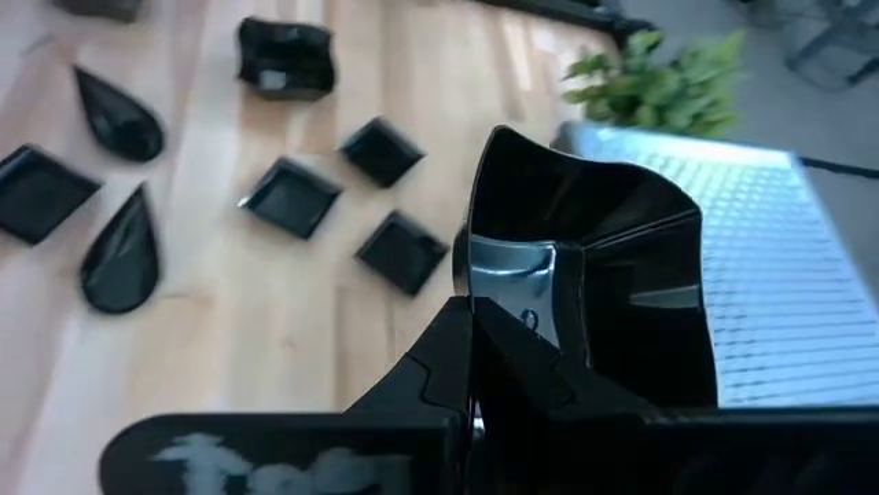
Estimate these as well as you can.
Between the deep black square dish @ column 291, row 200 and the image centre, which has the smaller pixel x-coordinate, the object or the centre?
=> the object
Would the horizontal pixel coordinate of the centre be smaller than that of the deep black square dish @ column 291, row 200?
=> no
